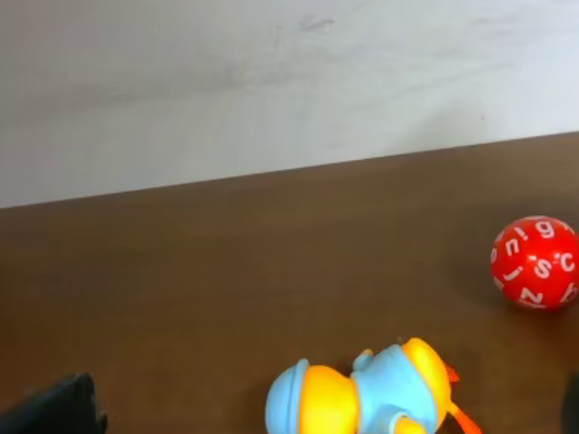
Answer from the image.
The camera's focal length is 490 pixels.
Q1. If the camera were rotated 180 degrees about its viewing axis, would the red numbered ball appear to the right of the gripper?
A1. No.

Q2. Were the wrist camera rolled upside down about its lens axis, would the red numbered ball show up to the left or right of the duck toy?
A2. Left.

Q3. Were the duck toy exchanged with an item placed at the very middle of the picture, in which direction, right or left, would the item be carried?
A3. Right.

